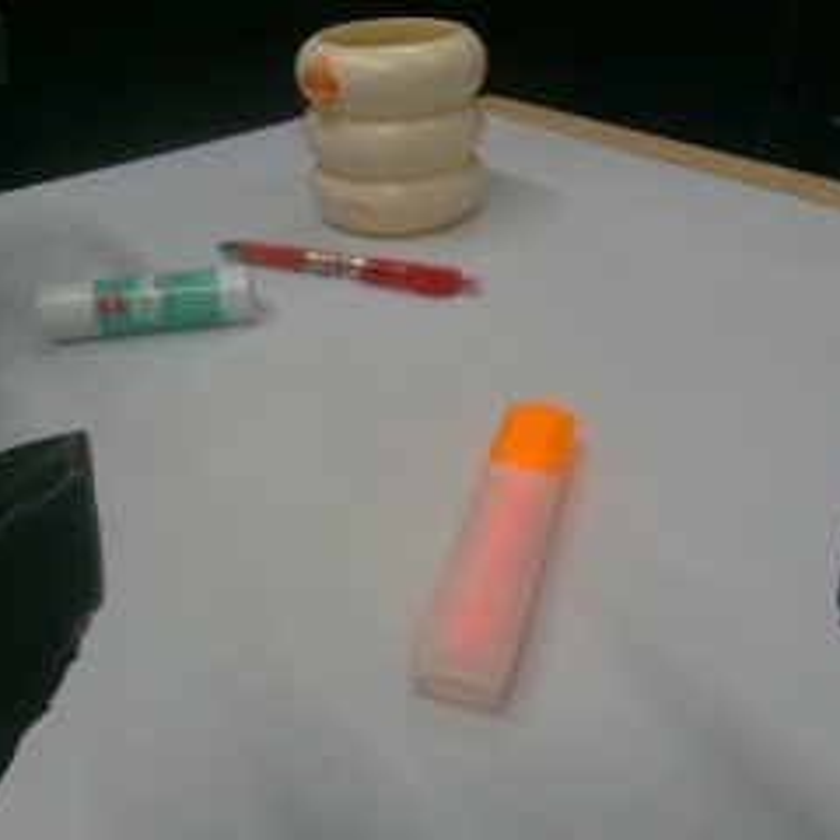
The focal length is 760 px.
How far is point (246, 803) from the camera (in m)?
0.177
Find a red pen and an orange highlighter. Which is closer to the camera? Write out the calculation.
Red pen: at (421, 278), depth ≈ 37.0 cm
Orange highlighter: at (470, 631), depth ≈ 19.5 cm
Depths: 19.5 < 37.0
Closer to the camera: orange highlighter
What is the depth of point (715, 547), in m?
0.231
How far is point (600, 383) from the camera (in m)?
0.304
